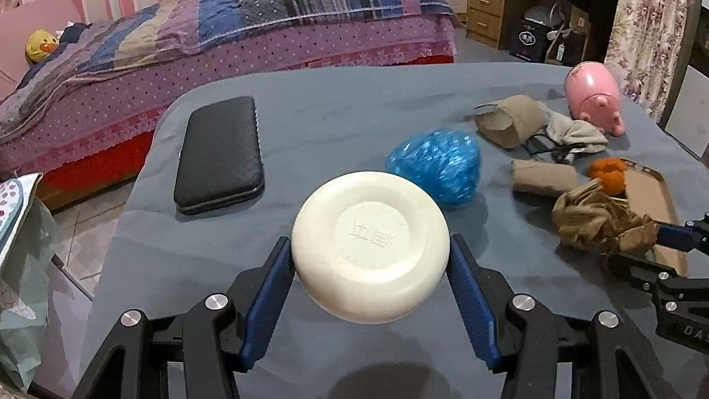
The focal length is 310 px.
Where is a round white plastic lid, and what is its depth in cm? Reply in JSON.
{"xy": [369, 239], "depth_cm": 10.5}
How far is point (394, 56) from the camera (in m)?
1.192
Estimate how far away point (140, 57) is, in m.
0.744
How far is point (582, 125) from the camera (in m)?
0.284
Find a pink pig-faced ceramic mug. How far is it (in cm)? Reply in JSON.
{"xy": [592, 88], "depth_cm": 28.7}
